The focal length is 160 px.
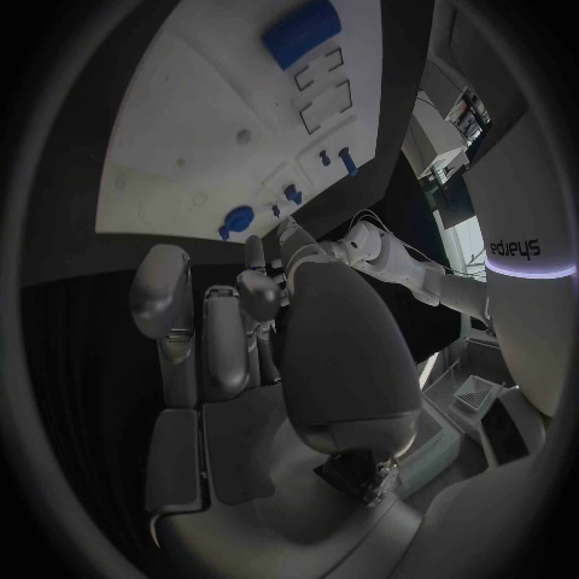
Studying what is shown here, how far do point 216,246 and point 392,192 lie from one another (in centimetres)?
139.3

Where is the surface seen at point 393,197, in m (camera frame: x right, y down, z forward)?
(0.898, -0.610, 1.084)

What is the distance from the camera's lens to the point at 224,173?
18.7 centimetres

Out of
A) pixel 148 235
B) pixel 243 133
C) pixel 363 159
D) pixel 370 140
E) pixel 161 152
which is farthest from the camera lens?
pixel 363 159

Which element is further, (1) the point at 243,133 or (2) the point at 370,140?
(2) the point at 370,140

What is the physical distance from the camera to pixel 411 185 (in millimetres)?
1025

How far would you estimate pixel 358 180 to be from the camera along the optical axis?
0.39m

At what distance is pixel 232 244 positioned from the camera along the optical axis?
0.40 metres

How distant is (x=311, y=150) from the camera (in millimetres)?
220

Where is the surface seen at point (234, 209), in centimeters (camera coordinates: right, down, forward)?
(-9.5, -12.0, 28.0)

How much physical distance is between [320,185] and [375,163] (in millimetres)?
173

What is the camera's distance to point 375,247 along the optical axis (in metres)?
0.41

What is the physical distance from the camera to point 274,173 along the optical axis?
24.2cm

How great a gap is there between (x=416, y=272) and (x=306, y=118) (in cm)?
53.4

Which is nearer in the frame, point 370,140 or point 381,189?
point 370,140

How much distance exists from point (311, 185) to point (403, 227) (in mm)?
1222

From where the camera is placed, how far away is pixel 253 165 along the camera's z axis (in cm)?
20.9

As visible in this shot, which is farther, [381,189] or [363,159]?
[381,189]

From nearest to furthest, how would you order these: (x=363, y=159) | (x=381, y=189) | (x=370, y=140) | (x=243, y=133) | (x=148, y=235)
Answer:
(x=243, y=133) < (x=148, y=235) < (x=370, y=140) < (x=363, y=159) < (x=381, y=189)

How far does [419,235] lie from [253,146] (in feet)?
4.84

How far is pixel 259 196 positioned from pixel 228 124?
15.7 cm

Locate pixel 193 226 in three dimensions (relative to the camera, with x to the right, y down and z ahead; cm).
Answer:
(-16.6, -9.1, 25.6)

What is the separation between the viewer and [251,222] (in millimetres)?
352
